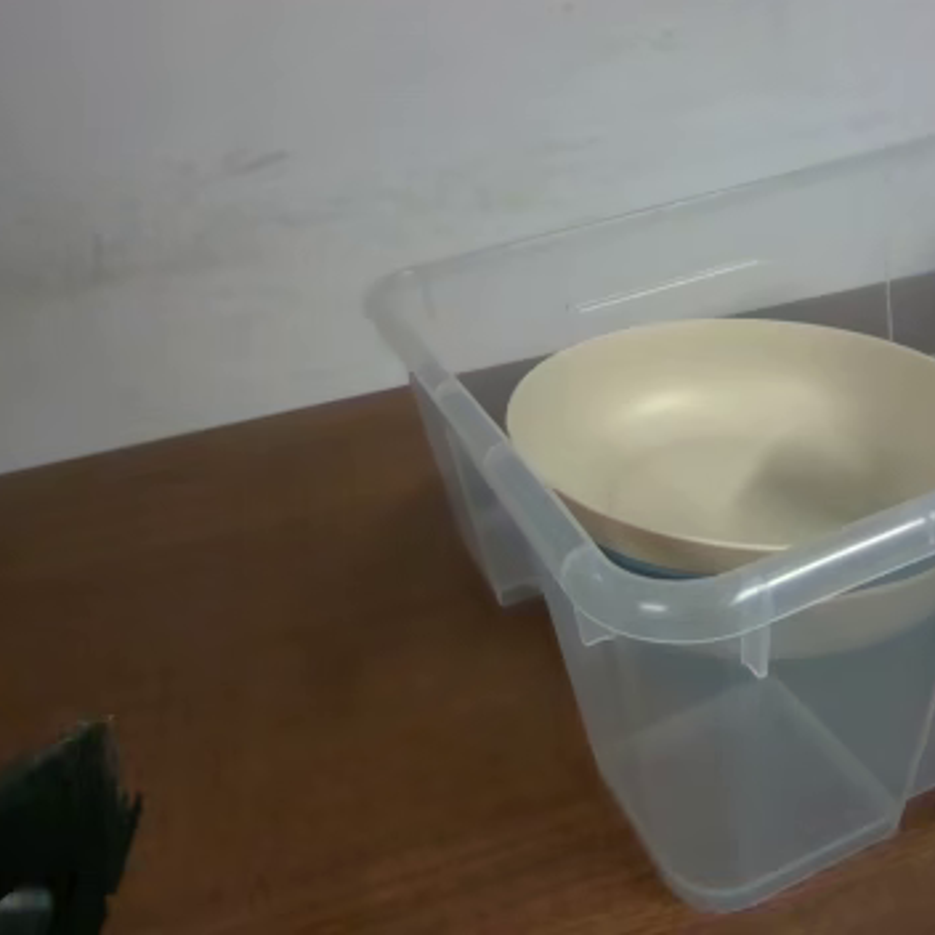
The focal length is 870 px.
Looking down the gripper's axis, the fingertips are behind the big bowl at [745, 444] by 31.2 cm.
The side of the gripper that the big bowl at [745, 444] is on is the right.
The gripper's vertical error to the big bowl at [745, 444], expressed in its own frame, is 10.7 cm down.
